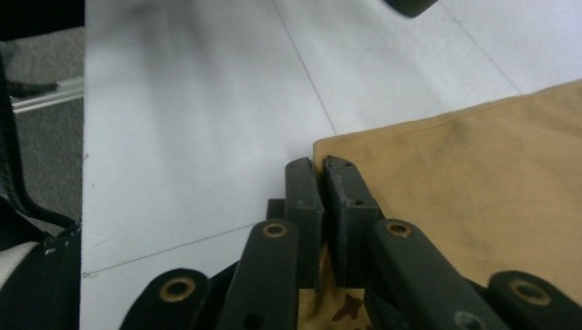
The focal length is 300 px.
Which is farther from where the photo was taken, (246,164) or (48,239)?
(48,239)

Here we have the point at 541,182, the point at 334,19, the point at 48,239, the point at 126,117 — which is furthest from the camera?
the point at 48,239

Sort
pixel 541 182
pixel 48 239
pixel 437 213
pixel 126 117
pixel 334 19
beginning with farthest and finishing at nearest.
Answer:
pixel 48 239 → pixel 334 19 → pixel 126 117 → pixel 541 182 → pixel 437 213

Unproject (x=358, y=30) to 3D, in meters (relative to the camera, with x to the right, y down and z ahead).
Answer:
(0.038, -0.073, 0.164)

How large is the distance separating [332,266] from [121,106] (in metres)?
0.121

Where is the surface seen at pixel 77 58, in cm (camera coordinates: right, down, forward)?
(-75.8, -37.8, 105.4)

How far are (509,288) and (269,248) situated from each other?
4.6cm

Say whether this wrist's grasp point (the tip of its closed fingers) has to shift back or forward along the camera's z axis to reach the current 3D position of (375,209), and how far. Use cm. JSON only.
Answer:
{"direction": "back", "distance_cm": 3.9}

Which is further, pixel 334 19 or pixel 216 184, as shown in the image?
pixel 334 19

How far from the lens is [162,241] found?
110 mm

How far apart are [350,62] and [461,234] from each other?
0.099 m

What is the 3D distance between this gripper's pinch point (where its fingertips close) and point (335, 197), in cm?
3.1

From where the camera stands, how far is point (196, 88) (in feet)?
0.474

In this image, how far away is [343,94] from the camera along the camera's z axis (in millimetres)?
142

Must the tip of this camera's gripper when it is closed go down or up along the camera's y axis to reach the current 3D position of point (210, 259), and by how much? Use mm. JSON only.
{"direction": "down", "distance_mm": 27}

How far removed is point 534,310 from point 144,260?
4.32 inches

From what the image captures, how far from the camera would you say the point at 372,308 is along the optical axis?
2.80 inches

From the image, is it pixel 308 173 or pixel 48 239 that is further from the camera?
pixel 48 239

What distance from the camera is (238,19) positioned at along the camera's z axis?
0.168 m

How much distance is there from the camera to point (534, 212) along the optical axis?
0.111m

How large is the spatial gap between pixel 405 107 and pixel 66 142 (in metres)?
1.050

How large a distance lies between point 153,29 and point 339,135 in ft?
0.396

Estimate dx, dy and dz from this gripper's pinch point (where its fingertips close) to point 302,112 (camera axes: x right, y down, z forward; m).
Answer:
(-0.003, -0.031, 0.025)

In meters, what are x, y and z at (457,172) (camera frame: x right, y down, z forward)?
(0.067, 0.003, 0.119)

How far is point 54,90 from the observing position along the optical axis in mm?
960

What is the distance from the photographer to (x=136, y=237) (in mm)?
111

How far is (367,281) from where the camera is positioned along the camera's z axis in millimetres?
75
